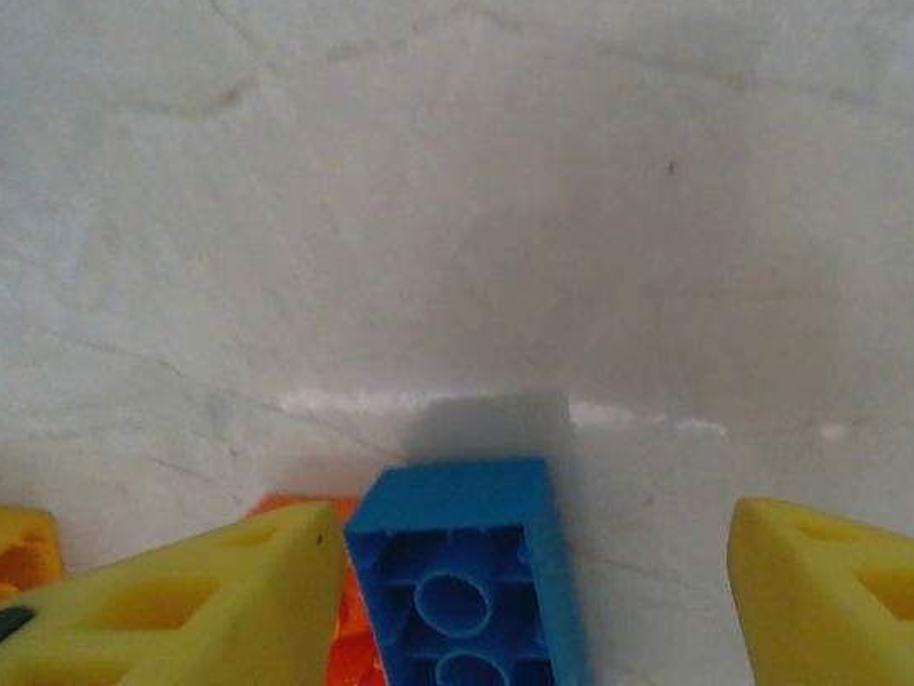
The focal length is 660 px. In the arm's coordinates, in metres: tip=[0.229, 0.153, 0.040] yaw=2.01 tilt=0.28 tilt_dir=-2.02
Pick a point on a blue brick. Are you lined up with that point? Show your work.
Blue brick: pixel (462, 569)
Spot straight below the gripper: (561, 439)
Offset right in the image ~ -0.013 m
Offset up in the image ~ -0.013 m
Image right, in the arm's axes = (cos(yaw), sin(yaw)) = (cos(2.01), sin(2.01)) = (-0.425, 0.905)
Image up, in the arm's axes = (-sin(yaw), cos(yaw)) = (-0.905, -0.425)
Move = offset right * image right + offset up * image up = -0.013 * (-0.425, 0.905) + (-0.013) * (-0.905, -0.425) = (0.017, -0.006) m
New position = tip + move = (0.229, 0.153) + (0.017, -0.006) = (0.246, 0.147) m
Distance to move = sqrt(0.017**2 + (-0.006)**2) = 0.018 m
Lined up (within 0.02 m)? 0.018 < 0.02, so yes
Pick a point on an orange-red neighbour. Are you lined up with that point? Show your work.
Orange-red neighbour: pixel (352, 650)
Spot straight below the gripper: (561, 439)
Offset right in the image ~ -0.041 m
Offset up in the image ~ -0.044 m
Image right, in the arm's axes = (cos(yaw), sin(yaw)) = (cos(2.01), sin(2.01)) = (-0.425, 0.905)
Image up, in the arm's axes = (-sin(yaw), cos(yaw)) = (-0.905, -0.425)
Move = offset right * image right + offset up * image up = -0.041 * (-0.425, 0.905) + (-0.044) * (-0.905, -0.425) = (0.057, -0.018) m
New position = tip + move = (0.229, 0.153) + (0.057, -0.018) = (0.286, 0.135) m
Distance to move = sqrt(0.057**2 + (-0.018)**2) = 0.060 m
Lined up (within 0.02 m)? 0.060 >= 0.02, so no
